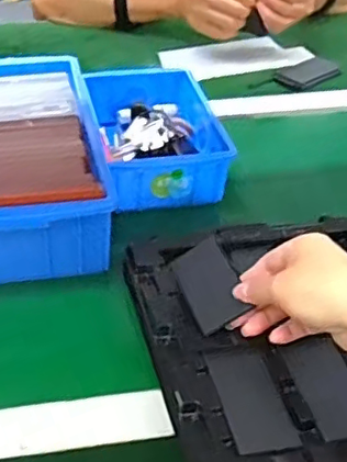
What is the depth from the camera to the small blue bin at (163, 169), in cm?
70.5
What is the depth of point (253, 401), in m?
0.443
